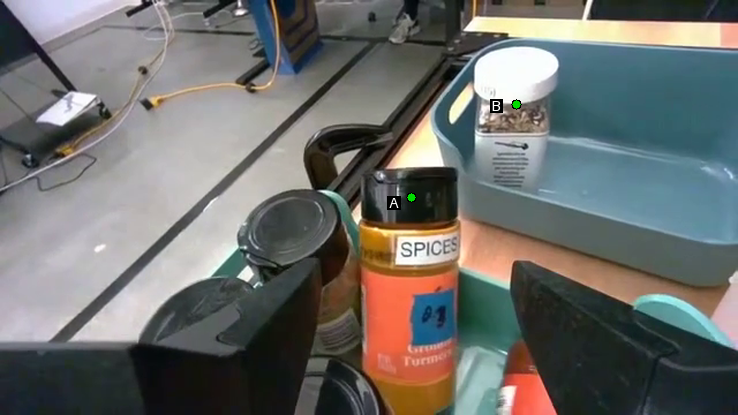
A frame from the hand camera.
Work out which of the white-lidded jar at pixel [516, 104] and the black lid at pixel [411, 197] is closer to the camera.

the black lid

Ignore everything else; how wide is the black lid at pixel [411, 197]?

2.3 cm

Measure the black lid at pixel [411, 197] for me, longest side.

4.2 cm

